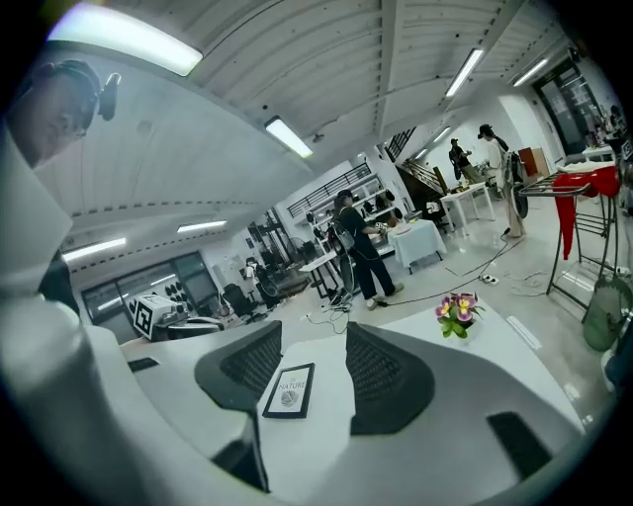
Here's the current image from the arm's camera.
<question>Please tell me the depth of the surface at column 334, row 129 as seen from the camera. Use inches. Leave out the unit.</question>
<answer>97.3</answer>
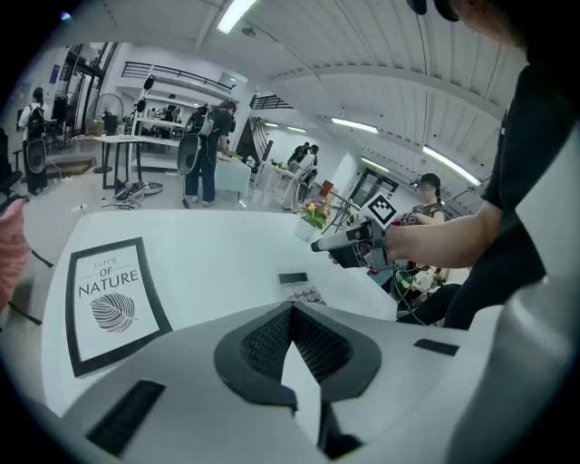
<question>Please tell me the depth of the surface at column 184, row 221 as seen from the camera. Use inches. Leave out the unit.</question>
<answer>12.3</answer>
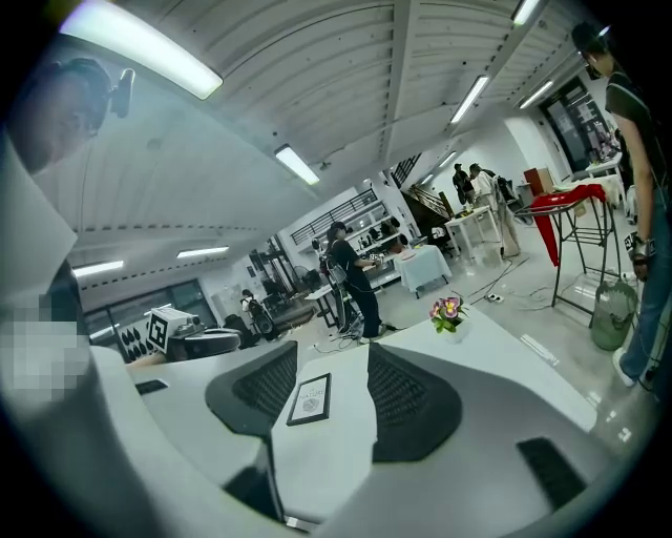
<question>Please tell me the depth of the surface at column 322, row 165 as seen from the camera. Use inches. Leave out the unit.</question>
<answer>90.2</answer>
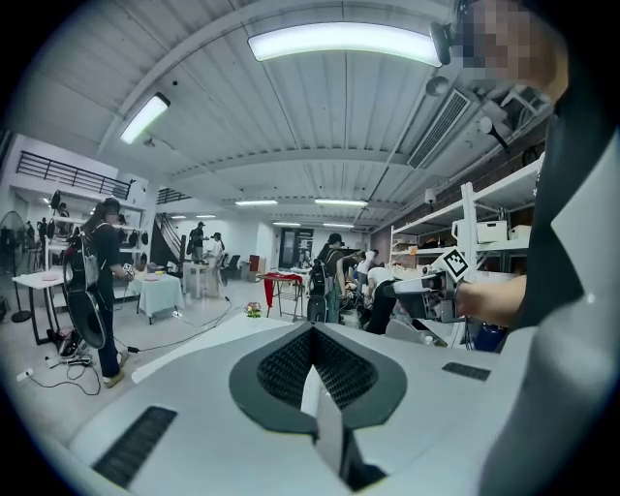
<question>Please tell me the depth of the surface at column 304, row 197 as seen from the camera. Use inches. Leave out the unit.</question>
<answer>168.0</answer>
